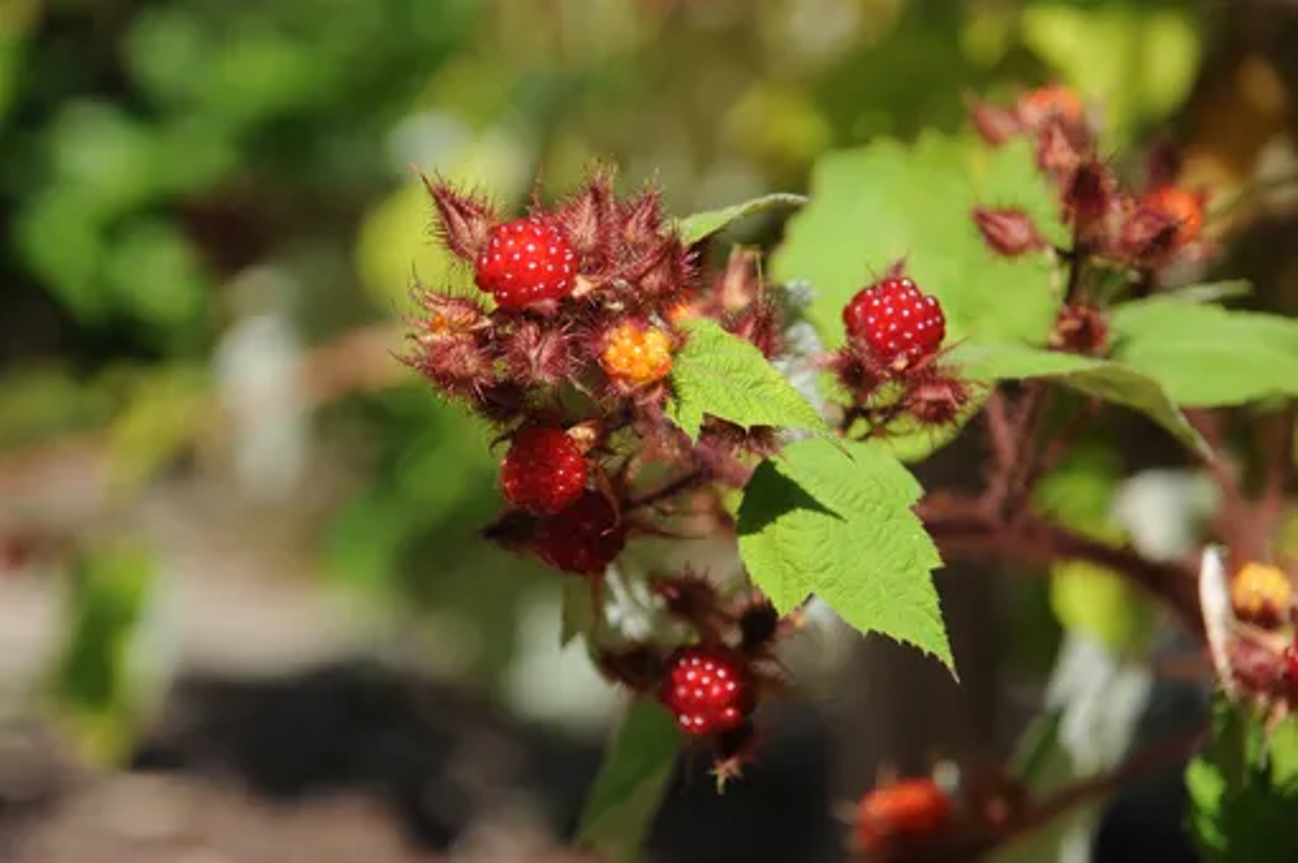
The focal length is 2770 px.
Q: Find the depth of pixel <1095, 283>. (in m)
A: 0.392m.
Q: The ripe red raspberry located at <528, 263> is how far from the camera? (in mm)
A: 321mm.
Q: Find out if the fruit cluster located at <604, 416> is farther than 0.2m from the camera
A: Yes.
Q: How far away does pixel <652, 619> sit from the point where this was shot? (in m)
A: 0.370m.
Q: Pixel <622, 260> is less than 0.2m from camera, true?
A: No.
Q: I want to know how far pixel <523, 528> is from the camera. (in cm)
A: 34.6cm.
